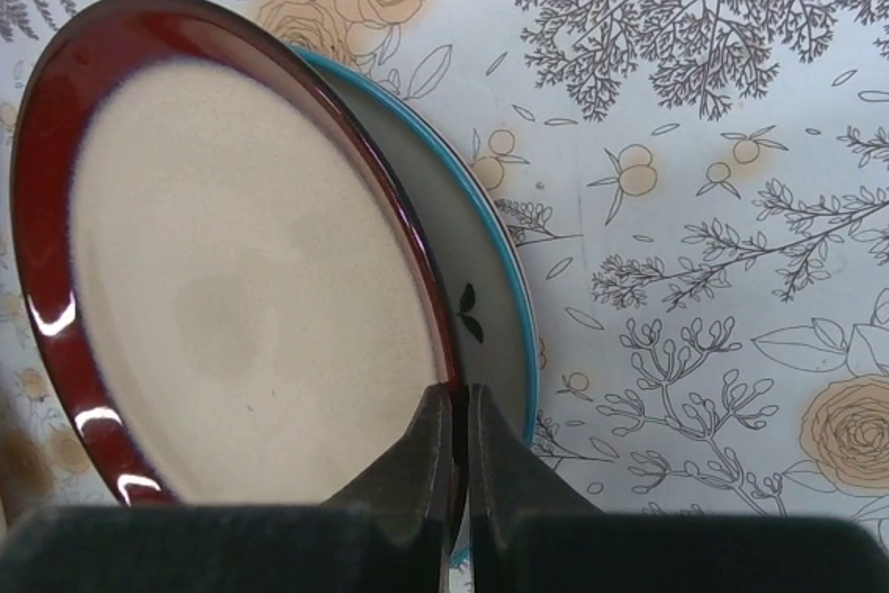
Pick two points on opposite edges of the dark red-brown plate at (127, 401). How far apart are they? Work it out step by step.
Physical span ≈ 15.1 cm
Edge pixels: (88, 8), (321, 474)
Span in the image = √((321 − 88)² + (474 − 8)²) = 521 px
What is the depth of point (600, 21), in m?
0.174
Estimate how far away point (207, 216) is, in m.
0.191
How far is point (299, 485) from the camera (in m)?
0.209
